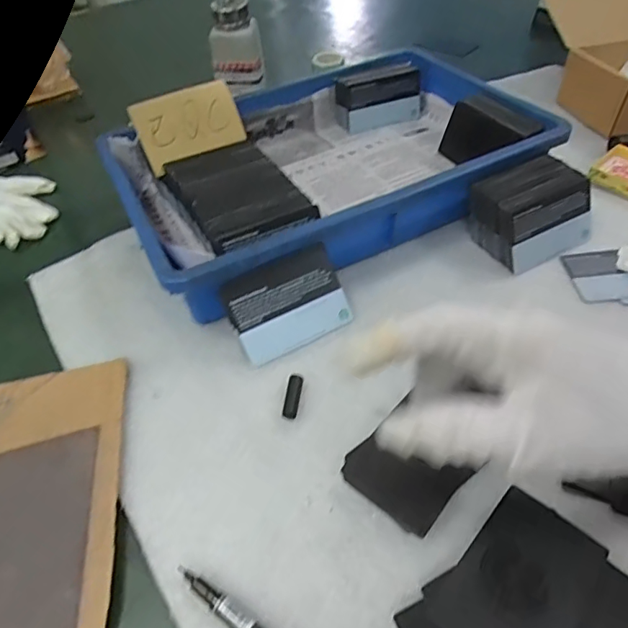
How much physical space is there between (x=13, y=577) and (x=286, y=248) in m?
0.250

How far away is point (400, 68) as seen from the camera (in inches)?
21.22

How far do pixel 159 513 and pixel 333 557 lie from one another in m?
0.103

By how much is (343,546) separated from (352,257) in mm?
225

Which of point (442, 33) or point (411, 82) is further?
point (442, 33)

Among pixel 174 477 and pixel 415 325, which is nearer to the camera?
pixel 415 325

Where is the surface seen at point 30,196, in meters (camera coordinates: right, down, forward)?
(-0.287, -0.118, 0.508)

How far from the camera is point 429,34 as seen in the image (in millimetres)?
1167

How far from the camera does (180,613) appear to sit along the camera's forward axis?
10.09 inches

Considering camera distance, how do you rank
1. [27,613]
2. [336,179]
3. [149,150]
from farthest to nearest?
[336,179] > [149,150] > [27,613]

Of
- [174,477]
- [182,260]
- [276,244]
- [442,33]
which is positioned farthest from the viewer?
[442,33]

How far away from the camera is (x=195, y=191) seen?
0.423 m

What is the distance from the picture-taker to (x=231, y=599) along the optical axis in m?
0.254

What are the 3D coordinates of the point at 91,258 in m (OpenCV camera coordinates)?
(-0.203, -0.050, 0.457)

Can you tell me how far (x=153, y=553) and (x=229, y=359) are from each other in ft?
0.438

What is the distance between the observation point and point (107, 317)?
1.322ft

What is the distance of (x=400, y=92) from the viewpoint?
544 millimetres

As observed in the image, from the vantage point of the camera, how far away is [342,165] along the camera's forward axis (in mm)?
516

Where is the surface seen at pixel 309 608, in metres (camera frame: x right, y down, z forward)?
(-0.002, 0.149, 0.254)

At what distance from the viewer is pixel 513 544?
0.844 ft

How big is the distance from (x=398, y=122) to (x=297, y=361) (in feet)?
1.110

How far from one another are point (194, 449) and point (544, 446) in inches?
8.20

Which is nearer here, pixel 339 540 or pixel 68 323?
pixel 339 540
